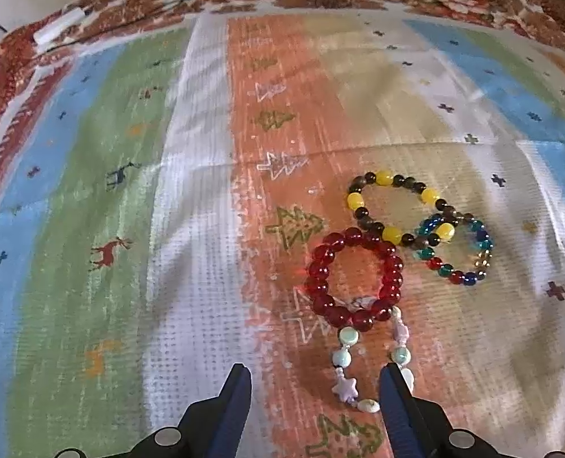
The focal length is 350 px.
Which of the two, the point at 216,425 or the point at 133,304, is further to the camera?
the point at 133,304

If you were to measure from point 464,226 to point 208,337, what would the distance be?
0.202 m

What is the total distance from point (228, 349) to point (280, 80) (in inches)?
12.27

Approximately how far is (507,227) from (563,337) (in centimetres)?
10.0

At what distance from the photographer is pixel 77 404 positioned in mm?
167

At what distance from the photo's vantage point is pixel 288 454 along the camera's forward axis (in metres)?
0.152

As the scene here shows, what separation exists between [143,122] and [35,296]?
21.1cm

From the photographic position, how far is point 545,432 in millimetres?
139

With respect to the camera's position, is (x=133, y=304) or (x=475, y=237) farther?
(x=475, y=237)

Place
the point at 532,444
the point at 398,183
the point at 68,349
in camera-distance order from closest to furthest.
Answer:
the point at 532,444
the point at 68,349
the point at 398,183

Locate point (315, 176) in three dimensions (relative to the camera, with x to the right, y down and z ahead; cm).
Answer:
(2.6, -4.3, 28.0)

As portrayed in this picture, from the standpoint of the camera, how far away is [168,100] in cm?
36.9

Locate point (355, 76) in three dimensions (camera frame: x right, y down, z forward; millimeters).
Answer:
(83, -187, 384)

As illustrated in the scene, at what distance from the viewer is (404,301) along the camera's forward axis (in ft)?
0.682

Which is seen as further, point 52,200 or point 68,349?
point 52,200

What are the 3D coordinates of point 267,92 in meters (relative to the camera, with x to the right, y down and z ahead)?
(-0.019, -0.153, 0.366)

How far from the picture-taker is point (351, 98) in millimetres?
352

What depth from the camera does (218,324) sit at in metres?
0.200

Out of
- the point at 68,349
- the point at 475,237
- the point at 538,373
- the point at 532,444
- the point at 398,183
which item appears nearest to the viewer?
the point at 532,444

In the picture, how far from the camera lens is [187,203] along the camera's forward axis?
0.263m

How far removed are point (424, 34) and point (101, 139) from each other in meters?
0.524

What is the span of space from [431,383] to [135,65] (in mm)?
534

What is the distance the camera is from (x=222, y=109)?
34.9 centimetres
